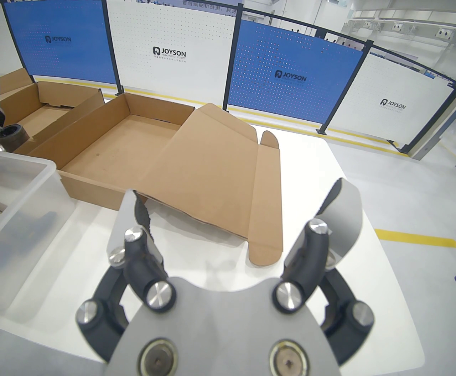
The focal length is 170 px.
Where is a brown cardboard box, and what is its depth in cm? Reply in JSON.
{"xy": [201, 161], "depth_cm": 35.1}
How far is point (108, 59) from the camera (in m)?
2.06
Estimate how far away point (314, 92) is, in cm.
215.7
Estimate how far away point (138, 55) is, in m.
2.02
